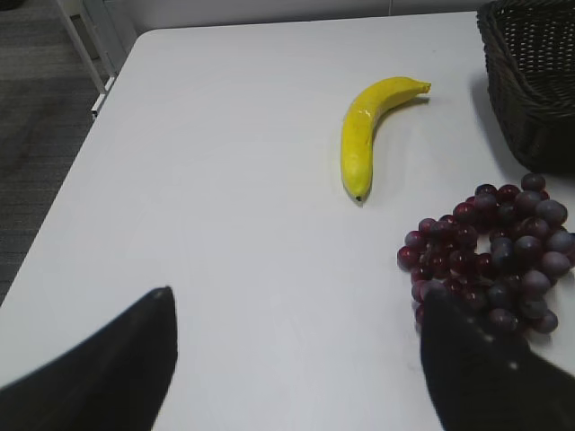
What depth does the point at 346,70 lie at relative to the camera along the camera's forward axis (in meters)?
0.589

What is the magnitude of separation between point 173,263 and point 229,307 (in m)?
0.073

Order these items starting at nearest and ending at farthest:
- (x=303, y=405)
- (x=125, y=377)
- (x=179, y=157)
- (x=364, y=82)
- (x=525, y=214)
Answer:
(x=125, y=377) < (x=303, y=405) < (x=525, y=214) < (x=179, y=157) < (x=364, y=82)

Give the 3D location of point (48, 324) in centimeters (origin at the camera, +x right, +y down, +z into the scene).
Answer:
(-20.5, 10.6, 38.3)

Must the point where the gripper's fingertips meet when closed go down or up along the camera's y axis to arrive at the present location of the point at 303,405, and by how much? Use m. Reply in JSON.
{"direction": "down", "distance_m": 0.118}

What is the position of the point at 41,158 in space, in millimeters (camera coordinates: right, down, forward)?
(-788, -136, 1431)

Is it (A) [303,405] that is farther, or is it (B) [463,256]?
(B) [463,256]

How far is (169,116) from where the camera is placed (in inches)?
21.86

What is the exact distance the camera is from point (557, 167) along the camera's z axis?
437 millimetres

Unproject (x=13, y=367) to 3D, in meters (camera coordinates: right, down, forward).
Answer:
(-0.221, 0.135, 0.361)

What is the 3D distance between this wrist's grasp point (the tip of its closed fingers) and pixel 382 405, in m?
0.241

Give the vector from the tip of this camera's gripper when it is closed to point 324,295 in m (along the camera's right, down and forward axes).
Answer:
(0.030, 0.050, 0.259)

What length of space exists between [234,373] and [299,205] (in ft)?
0.570

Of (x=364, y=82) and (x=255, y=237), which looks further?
(x=364, y=82)

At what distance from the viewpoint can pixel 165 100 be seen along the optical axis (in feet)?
1.891

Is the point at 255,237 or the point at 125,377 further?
the point at 255,237

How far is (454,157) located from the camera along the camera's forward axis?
473 mm

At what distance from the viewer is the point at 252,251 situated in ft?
1.358

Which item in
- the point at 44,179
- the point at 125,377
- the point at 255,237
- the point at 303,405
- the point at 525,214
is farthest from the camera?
the point at 44,179

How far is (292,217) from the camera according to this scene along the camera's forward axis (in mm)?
437

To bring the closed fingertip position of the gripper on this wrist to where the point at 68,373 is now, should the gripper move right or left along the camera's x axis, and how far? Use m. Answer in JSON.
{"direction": "left", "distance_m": 0.040}

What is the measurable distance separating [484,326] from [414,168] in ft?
1.270

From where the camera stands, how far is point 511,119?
1.474 feet

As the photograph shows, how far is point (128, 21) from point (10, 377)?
0.540m

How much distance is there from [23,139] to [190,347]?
1.434m

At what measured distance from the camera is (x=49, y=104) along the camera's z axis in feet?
5.277

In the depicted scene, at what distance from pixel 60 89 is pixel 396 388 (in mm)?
1717
